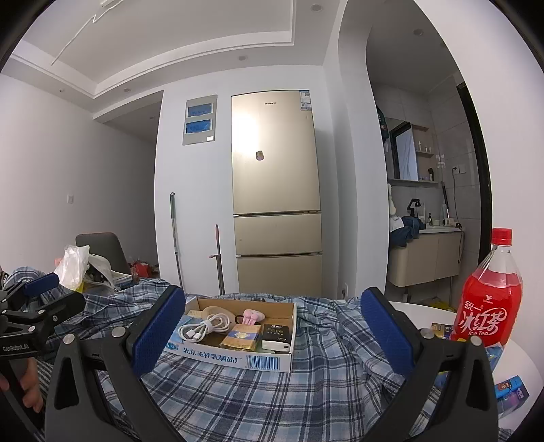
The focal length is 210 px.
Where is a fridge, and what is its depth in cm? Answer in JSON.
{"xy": [274, 157], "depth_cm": 121.8}
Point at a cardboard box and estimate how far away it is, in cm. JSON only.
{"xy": [282, 313], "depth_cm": 43.7}
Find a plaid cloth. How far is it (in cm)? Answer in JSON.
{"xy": [337, 390], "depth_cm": 20.2}
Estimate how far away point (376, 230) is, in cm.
128.5
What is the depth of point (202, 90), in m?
1.715
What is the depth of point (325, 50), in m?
1.389
